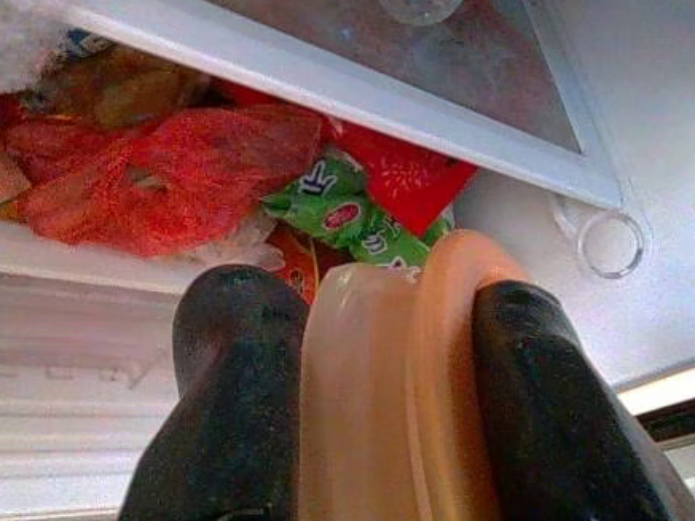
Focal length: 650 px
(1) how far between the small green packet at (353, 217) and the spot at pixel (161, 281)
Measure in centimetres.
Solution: 13 cm
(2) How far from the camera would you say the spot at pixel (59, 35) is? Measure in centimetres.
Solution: 21 cm
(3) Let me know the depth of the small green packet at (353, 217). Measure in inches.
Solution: 17 in
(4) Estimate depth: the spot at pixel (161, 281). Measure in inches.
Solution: 16 in
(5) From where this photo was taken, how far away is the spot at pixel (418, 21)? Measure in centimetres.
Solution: 35 cm
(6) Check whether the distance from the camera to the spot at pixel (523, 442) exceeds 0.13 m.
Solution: no
